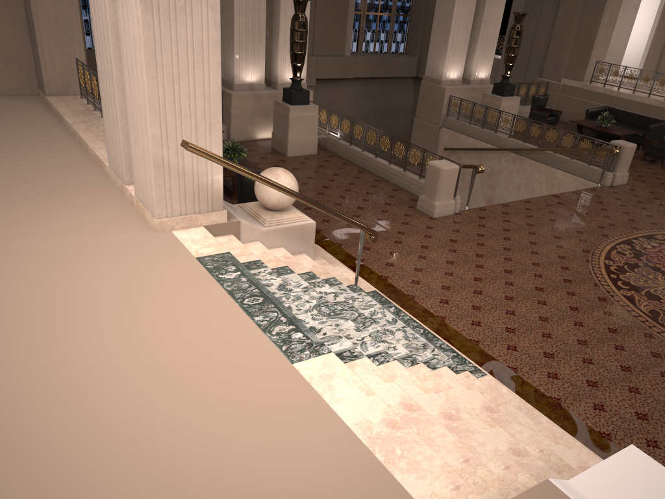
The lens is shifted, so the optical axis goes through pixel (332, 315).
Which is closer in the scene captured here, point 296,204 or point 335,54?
point 296,204

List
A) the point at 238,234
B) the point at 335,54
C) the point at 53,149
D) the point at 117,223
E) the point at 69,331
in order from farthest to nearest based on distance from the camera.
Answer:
the point at 335,54 > the point at 53,149 > the point at 238,234 > the point at 117,223 > the point at 69,331

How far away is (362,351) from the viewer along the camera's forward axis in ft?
15.1

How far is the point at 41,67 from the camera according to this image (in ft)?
30.6

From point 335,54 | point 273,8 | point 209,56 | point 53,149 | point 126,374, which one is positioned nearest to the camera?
point 126,374

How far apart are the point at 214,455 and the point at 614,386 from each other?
4281 millimetres

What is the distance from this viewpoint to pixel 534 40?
1772 centimetres

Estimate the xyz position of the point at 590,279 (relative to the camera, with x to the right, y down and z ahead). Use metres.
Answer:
(3.50, -0.48, 7.76)

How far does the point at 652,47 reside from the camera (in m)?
18.8

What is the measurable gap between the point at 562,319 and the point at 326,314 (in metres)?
3.24

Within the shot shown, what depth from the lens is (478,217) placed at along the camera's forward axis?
9456 millimetres

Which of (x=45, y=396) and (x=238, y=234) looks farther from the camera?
(x=238, y=234)

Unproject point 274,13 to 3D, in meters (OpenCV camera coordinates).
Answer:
(-1.21, -6.25, 11.88)

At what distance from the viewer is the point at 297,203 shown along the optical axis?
9.29 metres

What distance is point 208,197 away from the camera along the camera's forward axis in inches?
225

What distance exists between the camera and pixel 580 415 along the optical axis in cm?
524

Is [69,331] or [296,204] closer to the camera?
[69,331]

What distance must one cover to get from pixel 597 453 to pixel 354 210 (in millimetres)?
5602

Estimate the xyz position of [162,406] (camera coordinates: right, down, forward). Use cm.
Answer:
(-103, 55, 344)

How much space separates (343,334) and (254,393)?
133cm

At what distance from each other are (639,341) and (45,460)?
20.0 ft

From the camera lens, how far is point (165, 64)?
4.91 m

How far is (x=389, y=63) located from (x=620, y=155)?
12.1 metres
